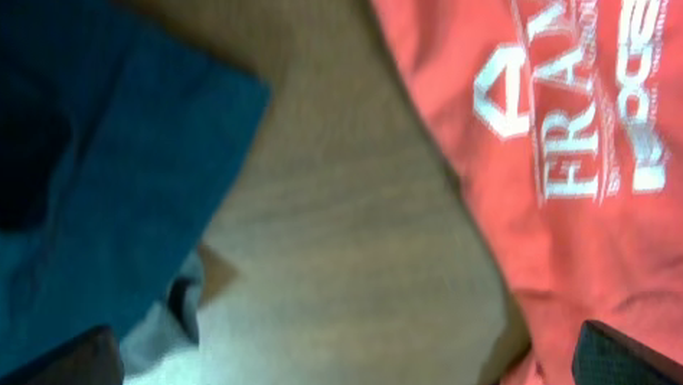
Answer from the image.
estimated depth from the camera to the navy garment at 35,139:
17.1 centimeters
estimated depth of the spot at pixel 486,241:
23.8 centimeters
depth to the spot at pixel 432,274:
24.6 centimeters
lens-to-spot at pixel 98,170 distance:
19.1 centimeters
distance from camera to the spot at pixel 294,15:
21.4 centimeters
